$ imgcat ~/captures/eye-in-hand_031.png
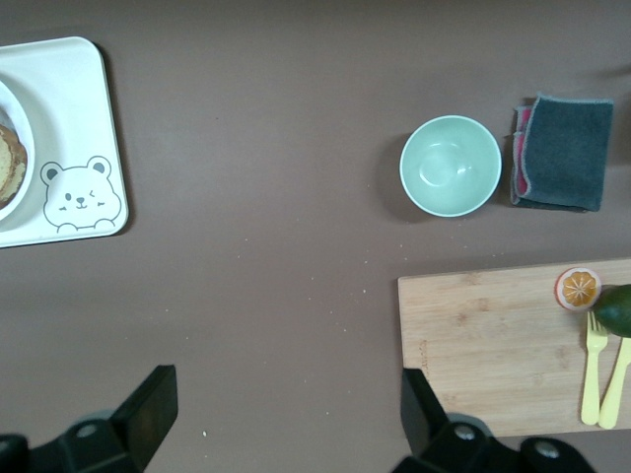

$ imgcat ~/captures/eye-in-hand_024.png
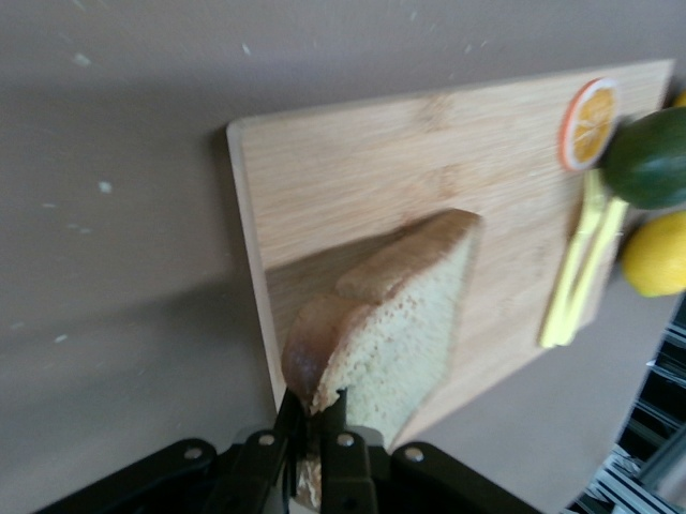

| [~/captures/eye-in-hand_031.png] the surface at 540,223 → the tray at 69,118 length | 66.2 centimetres |
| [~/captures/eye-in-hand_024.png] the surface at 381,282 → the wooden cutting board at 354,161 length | 5.6 centimetres |
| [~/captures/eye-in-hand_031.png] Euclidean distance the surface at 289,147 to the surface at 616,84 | 43.1 centimetres |
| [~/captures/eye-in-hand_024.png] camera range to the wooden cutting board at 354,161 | 18.5 centimetres |
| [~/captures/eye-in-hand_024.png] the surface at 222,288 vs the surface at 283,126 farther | the surface at 222,288 |
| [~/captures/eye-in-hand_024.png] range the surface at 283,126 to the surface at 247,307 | 8.8 centimetres |
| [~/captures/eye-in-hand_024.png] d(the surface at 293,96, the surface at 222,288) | 9.0 centimetres |
